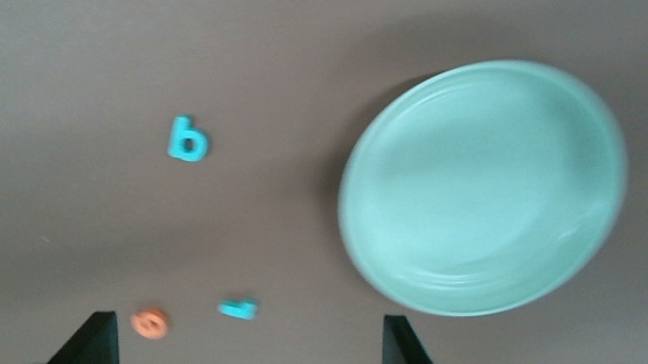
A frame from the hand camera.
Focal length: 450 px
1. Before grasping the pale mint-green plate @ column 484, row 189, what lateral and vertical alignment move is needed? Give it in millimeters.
Right: 165 millimeters, then up: 16 millimeters
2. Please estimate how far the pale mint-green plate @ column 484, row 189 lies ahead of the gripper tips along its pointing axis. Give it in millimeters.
182 millimeters
